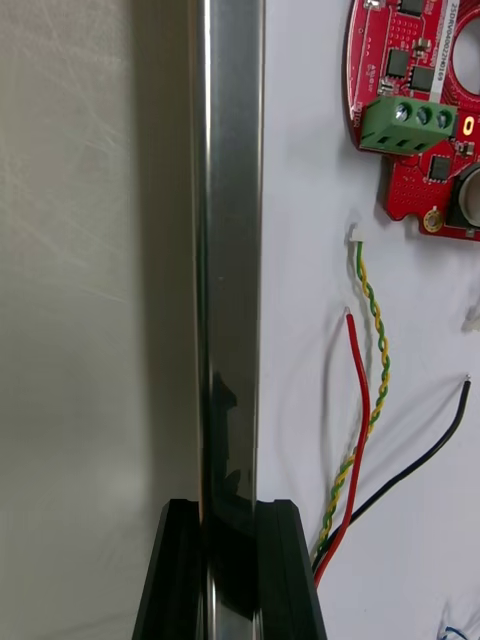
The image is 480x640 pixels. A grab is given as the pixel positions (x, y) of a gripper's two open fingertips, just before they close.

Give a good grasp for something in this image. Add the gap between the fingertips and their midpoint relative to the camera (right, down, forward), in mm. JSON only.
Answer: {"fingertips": [[390, 193], [408, 58]], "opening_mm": 34, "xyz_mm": [45, -52, 105]}

